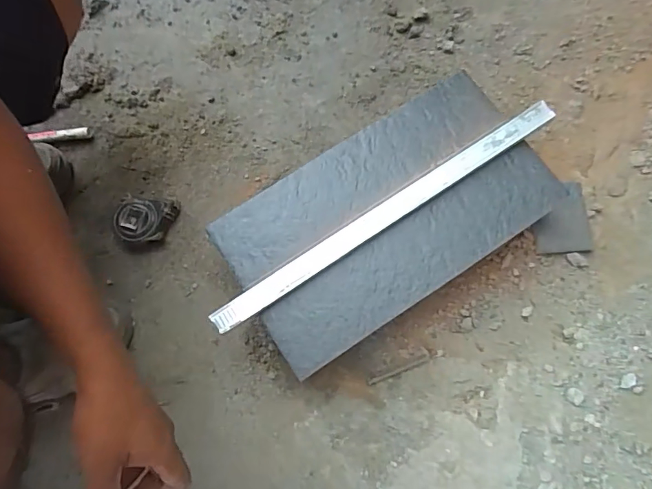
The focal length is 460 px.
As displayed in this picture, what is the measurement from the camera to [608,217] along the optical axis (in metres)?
0.641

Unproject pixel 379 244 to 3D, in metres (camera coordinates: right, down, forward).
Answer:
(0.064, 0.000, 0.559)

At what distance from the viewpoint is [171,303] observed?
631 millimetres

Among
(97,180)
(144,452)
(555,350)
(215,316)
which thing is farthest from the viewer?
(97,180)

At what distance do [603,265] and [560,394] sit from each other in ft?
0.601

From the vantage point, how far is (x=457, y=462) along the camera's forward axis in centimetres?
55.2

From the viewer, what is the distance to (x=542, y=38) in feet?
2.420

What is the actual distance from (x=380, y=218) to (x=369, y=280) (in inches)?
2.96

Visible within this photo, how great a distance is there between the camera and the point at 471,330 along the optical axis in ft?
1.993

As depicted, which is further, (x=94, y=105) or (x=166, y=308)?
(x=94, y=105)

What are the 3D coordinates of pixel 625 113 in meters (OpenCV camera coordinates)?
(0.455, -0.200, 0.704)

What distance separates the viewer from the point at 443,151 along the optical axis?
0.589m

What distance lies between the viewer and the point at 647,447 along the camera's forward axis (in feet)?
1.803

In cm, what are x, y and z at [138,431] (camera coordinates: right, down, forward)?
(-14.2, 14.1, 34.8)

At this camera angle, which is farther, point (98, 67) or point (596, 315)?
point (98, 67)

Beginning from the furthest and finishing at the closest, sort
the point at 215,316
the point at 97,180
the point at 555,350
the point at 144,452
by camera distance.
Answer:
the point at 97,180
the point at 555,350
the point at 215,316
the point at 144,452

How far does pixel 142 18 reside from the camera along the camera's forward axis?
2.504ft

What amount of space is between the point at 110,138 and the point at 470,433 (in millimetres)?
652

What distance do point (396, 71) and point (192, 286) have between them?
456mm

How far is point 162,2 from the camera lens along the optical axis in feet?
2.523

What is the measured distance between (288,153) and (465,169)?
10.25 inches

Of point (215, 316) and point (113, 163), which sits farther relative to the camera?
point (113, 163)

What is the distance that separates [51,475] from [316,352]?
379 mm
